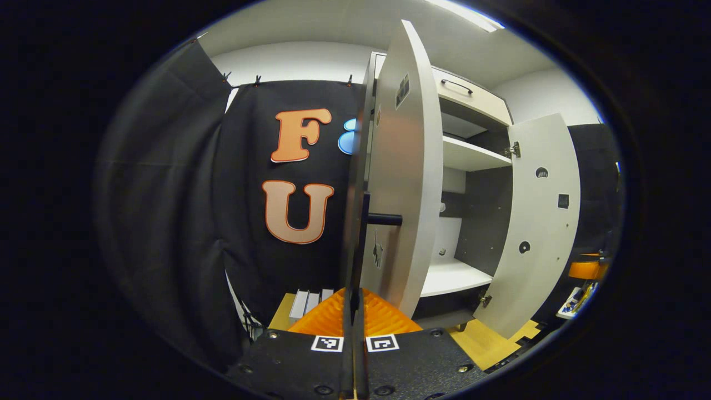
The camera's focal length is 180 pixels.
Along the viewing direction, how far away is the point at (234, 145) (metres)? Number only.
0.332
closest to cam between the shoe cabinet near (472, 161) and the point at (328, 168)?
shoe cabinet near (472, 161)
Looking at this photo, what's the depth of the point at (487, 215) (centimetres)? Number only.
26.5
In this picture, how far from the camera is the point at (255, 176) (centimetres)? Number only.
34.9
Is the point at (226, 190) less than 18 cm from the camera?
no
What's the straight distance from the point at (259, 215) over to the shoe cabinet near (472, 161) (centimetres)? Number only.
44.5
